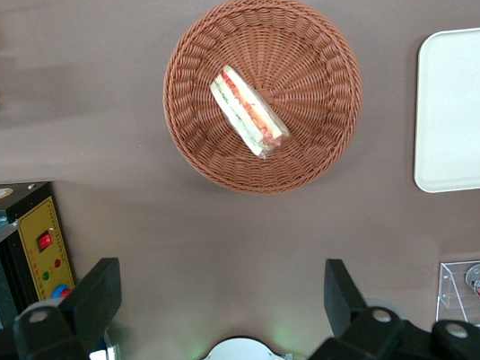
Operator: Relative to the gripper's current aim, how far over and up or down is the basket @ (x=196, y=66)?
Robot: 6.9cm to the left, 12.1cm up
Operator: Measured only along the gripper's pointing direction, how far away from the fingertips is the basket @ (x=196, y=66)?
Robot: 40.2cm
